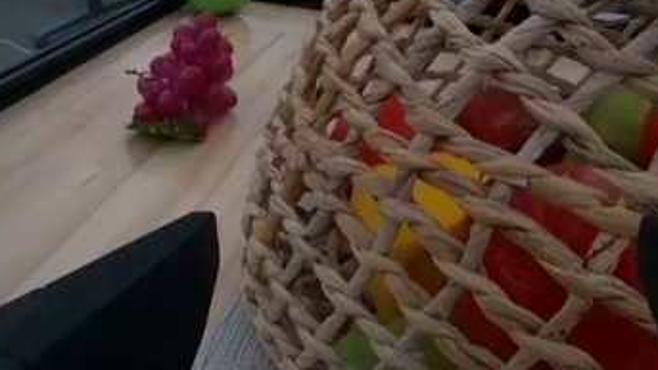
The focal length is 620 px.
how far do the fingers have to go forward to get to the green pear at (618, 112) 4.7 centimeters
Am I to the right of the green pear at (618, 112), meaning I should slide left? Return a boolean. false
